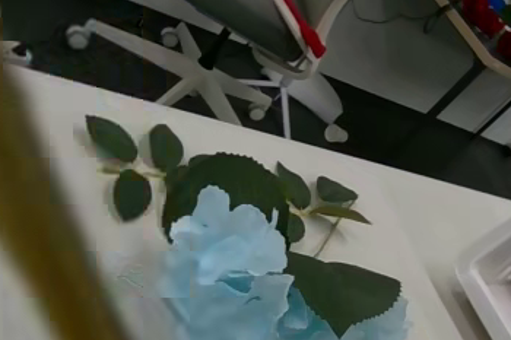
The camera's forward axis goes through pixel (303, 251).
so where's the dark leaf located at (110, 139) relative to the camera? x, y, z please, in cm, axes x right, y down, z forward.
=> (-14.3, -8.3, 42.2)
